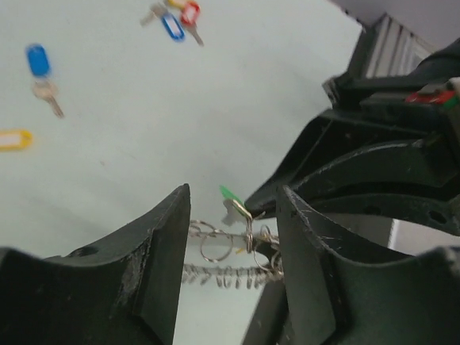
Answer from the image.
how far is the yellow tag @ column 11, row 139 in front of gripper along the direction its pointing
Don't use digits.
Fifteen centimetres.

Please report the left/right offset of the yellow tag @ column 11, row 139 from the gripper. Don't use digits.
Left: twenty-five centimetres.

